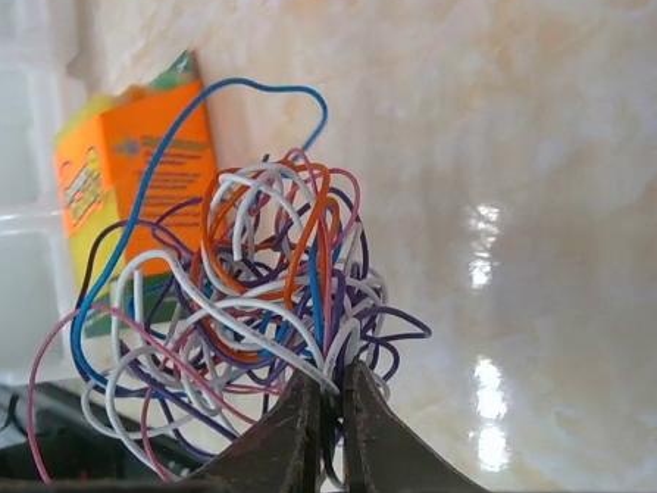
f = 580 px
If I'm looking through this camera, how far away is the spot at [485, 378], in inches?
9
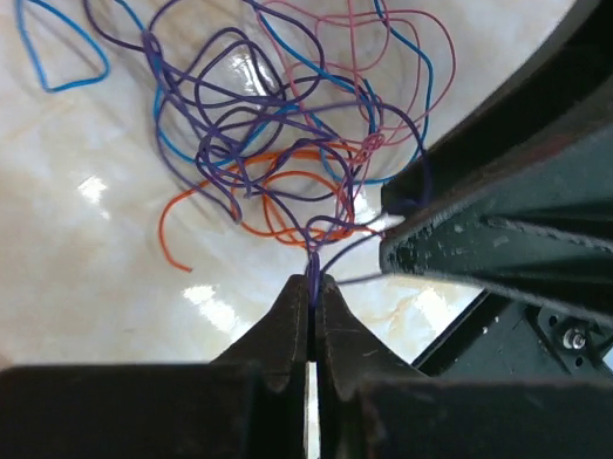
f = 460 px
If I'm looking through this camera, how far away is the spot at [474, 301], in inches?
11
